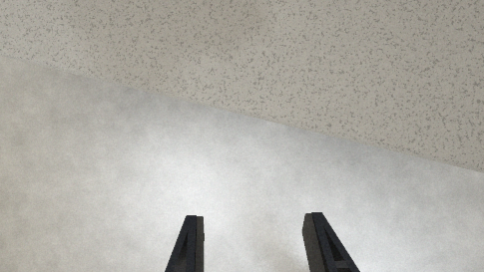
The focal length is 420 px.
<question>In image terms, is the spot at (48, 16) left of the end effector?
a: Yes
b: No</question>
<answer>a</answer>
<question>Measure the sideways offset of the spot at (385, 46) from the jaws.
a: left by 12.2 cm
b: right by 12.2 cm</question>
<answer>b</answer>
<question>Would the hand remain short of the spot at (48, 16) following a 60 cm forward move along its axis?
a: No
b: Yes</question>
<answer>a</answer>
<question>how far do the fingers have to go forward to get to the spot at (385, 46)
a: 81.8 cm
b: 21.8 cm
c: 42.3 cm</question>
<answer>b</answer>
